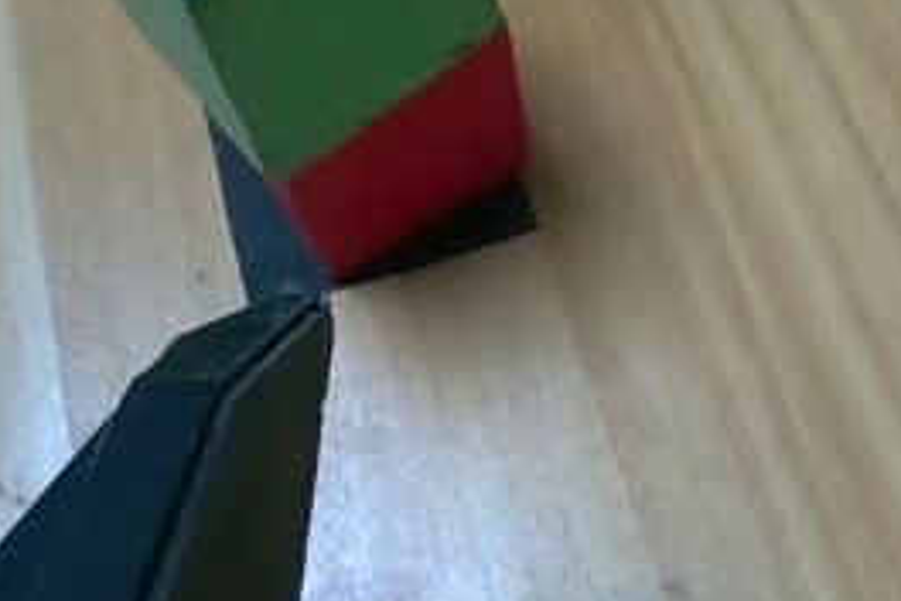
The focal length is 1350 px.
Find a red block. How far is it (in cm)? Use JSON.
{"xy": [441, 145], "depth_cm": 20.3}
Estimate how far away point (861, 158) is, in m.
0.22
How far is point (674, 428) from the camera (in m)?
0.20
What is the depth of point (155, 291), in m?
0.21
